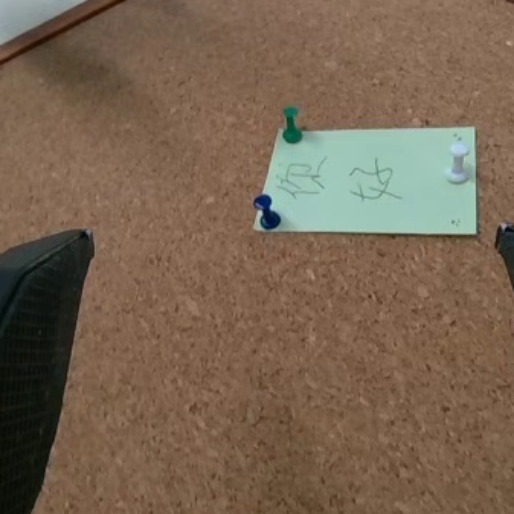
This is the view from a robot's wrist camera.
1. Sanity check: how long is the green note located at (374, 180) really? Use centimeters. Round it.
8 cm
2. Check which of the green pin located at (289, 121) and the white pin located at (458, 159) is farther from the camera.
the green pin
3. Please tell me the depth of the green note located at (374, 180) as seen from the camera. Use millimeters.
219 mm
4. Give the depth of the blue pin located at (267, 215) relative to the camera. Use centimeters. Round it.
21 cm
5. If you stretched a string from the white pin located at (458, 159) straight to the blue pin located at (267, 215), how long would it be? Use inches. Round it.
3 in
